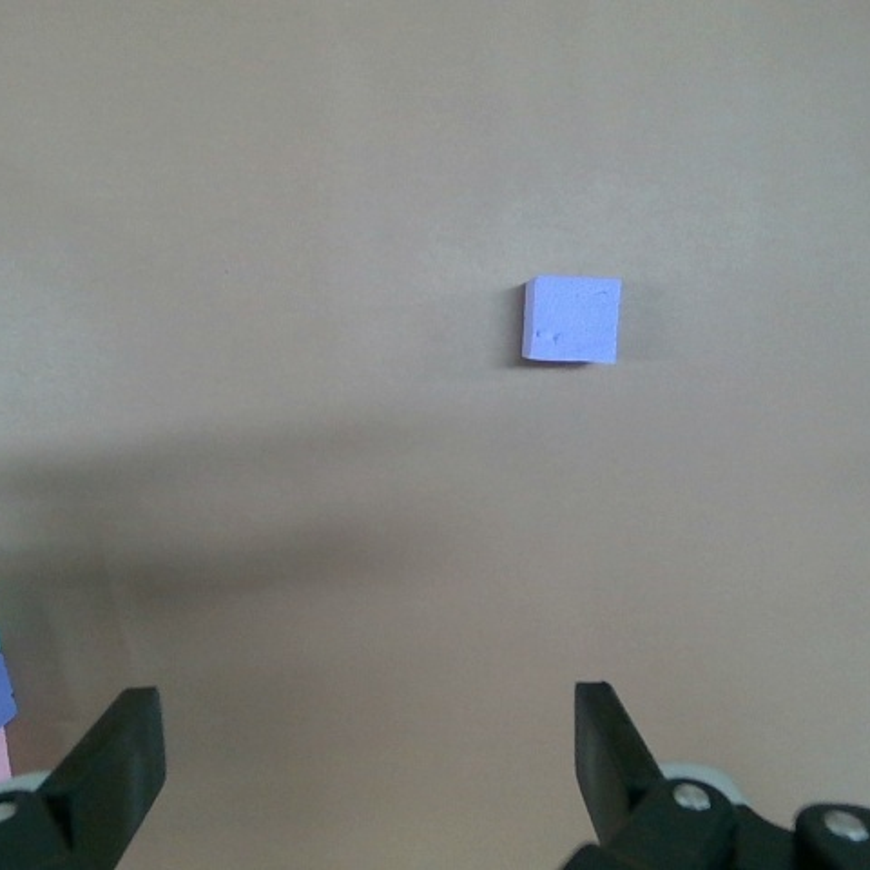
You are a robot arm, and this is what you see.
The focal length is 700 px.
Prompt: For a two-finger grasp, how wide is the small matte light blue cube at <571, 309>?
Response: That'd be about 6.5 cm.

